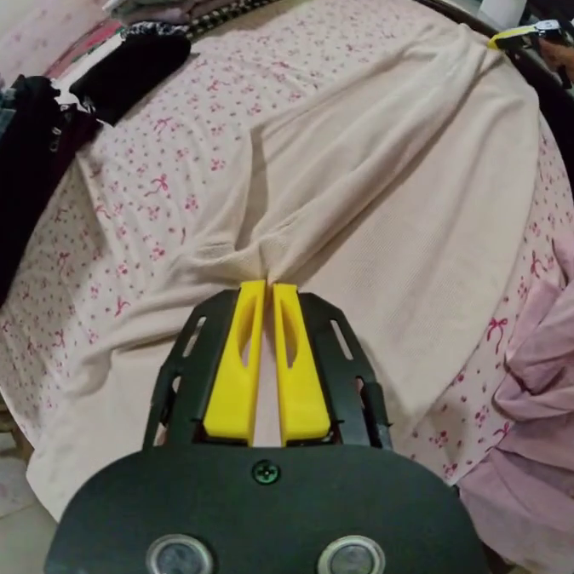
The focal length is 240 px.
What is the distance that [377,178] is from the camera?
0.206 meters

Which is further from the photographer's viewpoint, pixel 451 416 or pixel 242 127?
pixel 242 127

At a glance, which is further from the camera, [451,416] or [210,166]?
[210,166]

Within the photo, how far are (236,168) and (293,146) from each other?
0.066 metres

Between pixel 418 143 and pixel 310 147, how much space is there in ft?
0.390

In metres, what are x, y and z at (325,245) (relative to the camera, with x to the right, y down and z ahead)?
(0.035, -0.037, 0.213)

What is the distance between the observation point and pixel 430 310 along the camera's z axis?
19.1 cm

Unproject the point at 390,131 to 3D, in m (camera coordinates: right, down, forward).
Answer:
(0.111, -0.162, 0.210)

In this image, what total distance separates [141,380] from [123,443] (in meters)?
0.079

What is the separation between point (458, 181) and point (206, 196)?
0.898 feet

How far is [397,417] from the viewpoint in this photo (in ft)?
0.576

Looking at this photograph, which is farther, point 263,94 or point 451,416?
point 263,94

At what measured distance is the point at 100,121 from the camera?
29.8cm

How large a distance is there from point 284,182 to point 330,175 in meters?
0.047

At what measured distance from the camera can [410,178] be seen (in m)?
0.211

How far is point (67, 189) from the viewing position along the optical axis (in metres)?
0.282

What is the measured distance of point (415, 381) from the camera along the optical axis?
0.181 meters

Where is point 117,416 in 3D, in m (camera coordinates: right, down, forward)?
(-0.181, 0.141, 0.197)

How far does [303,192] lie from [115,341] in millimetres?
253

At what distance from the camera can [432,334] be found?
18.7cm

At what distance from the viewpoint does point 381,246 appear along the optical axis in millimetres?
205
